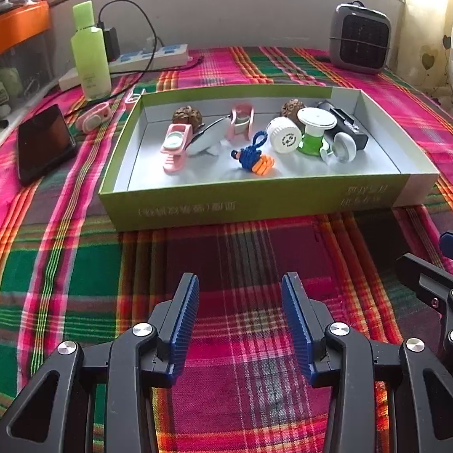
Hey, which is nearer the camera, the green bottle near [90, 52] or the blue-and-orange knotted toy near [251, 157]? blue-and-orange knotted toy
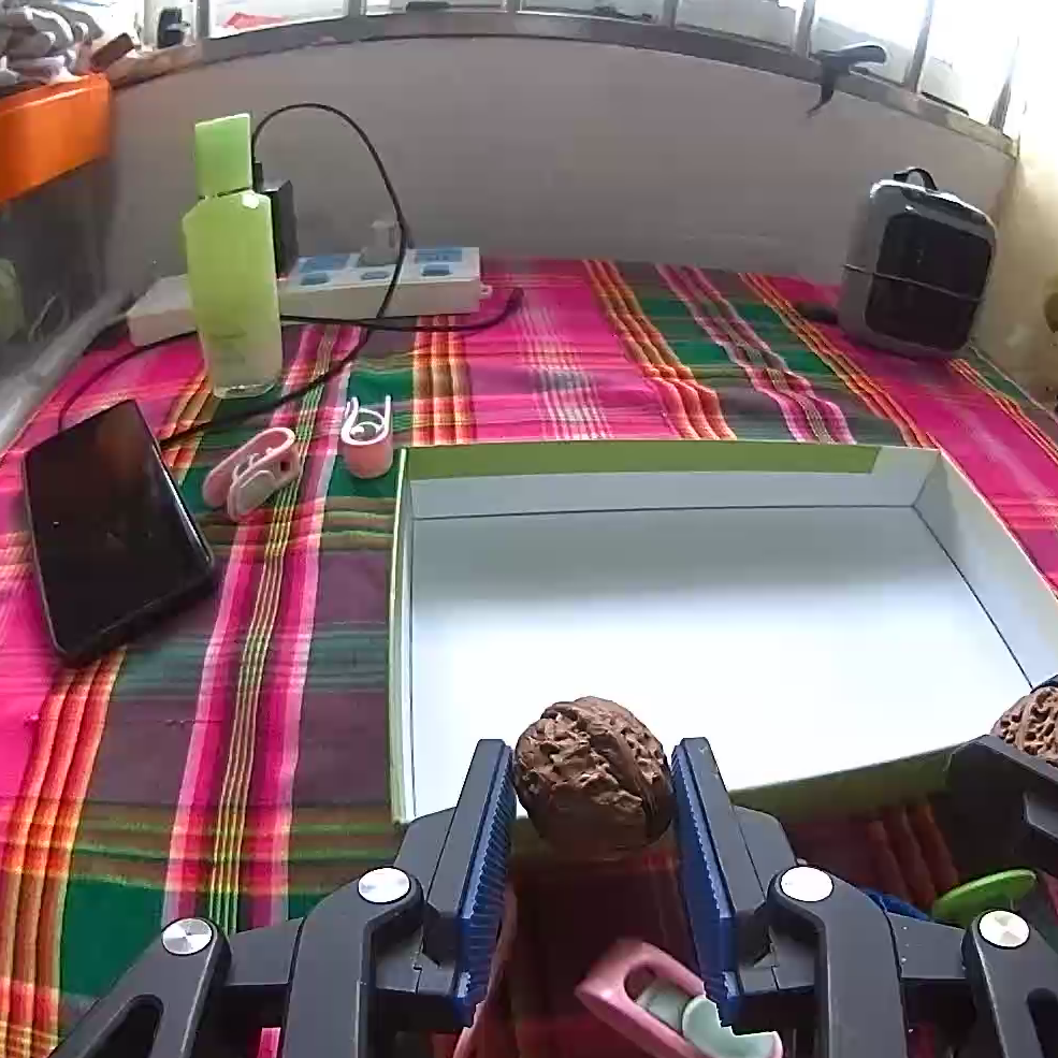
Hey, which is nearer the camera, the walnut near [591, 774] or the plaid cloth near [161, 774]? walnut
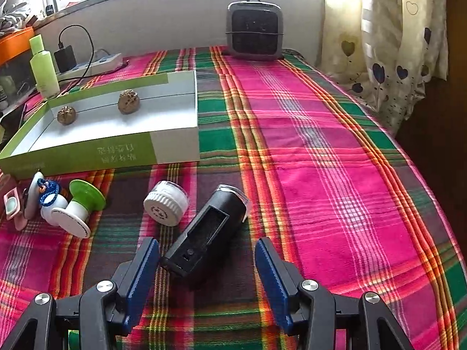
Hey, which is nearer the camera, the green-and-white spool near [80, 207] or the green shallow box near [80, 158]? green-and-white spool
